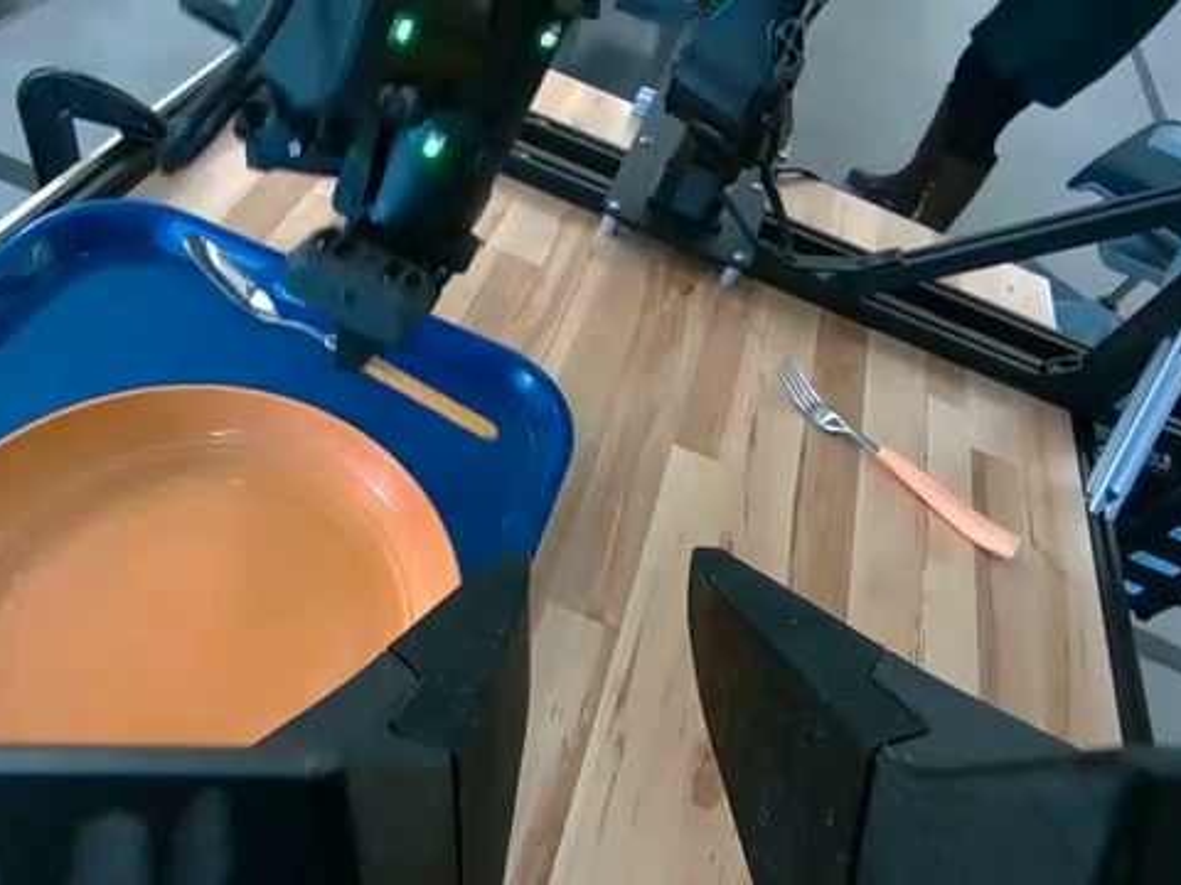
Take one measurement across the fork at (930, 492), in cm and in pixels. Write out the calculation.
Actual size ≈ 20.4 cm
Edges: (778, 374), (1013, 557)
Size in the image = √((1013 - 778)² + (557 - 374)²) = 298 px
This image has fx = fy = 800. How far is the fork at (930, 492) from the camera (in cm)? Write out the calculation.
Distance = focal length × actual size / size in the image = 800 × 20.4 / 298 = 54.8 cm
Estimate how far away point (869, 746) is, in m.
0.06
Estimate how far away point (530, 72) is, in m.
0.32
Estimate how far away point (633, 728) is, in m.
0.41
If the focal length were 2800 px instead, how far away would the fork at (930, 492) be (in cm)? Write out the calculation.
Distance = focal length × actual size / size in the image = 2800 × 20.4 / 298 = 191.7 cm
